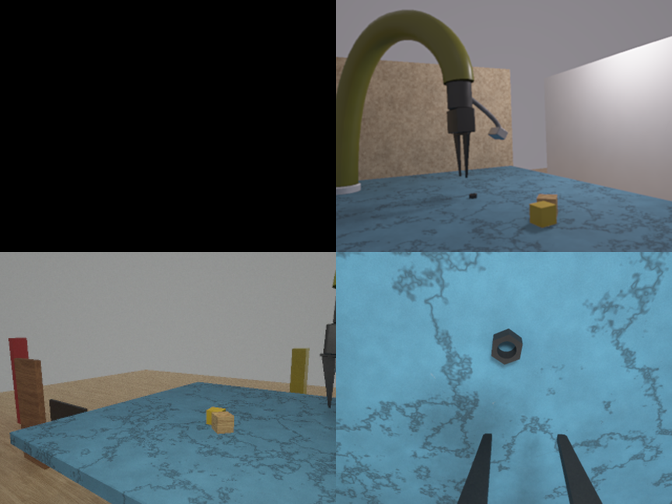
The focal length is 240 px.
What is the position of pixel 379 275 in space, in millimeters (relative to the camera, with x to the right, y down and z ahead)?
(-73, -60, 140)

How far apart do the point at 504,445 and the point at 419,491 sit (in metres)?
0.119

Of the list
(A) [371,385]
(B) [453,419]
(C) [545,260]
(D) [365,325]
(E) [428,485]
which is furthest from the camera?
(E) [428,485]

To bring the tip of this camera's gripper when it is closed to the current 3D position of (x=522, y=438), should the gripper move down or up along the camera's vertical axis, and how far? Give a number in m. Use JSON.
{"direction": "down", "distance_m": 0.023}

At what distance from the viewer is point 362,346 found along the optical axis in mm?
165

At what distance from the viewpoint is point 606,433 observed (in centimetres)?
21.6

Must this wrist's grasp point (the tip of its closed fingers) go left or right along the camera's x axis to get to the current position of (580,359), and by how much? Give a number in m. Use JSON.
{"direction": "right", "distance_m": 0.044}

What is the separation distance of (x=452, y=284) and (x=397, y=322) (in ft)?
0.147

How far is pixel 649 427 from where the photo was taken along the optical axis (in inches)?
8.35

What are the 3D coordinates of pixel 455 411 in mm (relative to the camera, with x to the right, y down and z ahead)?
(-40, 28, 200)

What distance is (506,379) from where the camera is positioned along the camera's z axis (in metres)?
0.182

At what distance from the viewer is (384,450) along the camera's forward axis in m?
0.226

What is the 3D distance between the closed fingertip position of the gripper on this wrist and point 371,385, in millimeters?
126

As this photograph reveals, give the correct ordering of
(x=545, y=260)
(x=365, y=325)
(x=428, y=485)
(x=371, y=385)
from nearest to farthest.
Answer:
(x=545, y=260)
(x=365, y=325)
(x=371, y=385)
(x=428, y=485)

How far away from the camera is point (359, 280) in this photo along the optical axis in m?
0.142

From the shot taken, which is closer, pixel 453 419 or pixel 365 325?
pixel 365 325

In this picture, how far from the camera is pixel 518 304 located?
15.0cm

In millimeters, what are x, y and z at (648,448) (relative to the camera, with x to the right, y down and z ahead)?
(136, 67, 228)

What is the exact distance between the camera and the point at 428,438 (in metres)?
0.217

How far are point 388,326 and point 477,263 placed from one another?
72 millimetres

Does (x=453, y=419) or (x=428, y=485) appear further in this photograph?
(x=428, y=485)

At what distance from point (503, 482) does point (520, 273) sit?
20.7 cm

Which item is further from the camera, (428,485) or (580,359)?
(428,485)

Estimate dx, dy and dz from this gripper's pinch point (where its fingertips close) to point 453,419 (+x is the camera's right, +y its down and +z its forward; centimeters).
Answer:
(-5.5, 0.3, 7.1)

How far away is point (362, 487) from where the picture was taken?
25.9 centimetres

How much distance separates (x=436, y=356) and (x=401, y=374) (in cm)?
3.2

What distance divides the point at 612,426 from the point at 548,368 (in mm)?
87
